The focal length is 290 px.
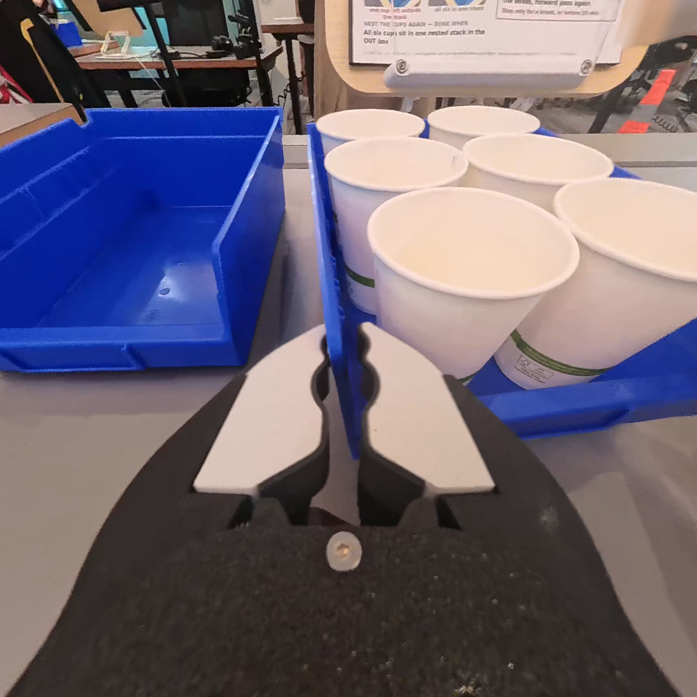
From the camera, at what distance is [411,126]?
24.1 centimetres

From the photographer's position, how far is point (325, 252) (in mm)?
147

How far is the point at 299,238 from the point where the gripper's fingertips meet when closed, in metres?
0.237

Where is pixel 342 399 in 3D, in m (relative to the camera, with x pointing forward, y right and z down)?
(0.127, -0.003, 0.022)

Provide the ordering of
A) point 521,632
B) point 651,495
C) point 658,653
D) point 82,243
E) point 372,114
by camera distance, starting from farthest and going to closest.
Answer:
1. point 82,243
2. point 372,114
3. point 651,495
4. point 658,653
5. point 521,632

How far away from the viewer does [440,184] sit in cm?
16.0

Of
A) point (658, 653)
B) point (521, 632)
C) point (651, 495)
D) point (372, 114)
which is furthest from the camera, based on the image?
point (372, 114)

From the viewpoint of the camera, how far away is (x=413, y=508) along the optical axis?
0.058 metres

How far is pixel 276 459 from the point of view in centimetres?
6.8

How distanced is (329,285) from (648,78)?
6036 millimetres

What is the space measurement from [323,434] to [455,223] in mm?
142

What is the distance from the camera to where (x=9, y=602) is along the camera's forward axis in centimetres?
13.6

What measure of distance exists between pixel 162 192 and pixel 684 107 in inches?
197.73

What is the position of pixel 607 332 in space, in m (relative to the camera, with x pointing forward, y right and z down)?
(0.144, 0.128, -0.008)

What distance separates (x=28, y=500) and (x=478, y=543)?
0.776 ft

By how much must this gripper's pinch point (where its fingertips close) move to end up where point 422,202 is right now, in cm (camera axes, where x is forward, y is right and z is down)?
(1.2, 4.0, -6.8)

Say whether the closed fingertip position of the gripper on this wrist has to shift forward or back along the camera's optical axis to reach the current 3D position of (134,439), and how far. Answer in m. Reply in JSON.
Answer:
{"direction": "forward", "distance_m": 0.043}

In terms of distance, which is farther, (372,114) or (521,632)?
(372,114)

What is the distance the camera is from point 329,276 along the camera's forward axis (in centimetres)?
13.5

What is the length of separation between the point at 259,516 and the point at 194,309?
0.246 metres

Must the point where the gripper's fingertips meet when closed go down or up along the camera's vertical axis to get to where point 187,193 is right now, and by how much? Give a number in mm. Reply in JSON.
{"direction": "up", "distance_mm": 188}

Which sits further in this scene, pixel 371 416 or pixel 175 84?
pixel 175 84

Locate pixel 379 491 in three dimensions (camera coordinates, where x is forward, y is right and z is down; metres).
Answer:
(0.073, 0.008, 0.036)

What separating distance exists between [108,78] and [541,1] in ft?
9.033

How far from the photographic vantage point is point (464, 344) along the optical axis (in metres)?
0.134

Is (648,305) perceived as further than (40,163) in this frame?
No

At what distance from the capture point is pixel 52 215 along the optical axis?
0.267 meters
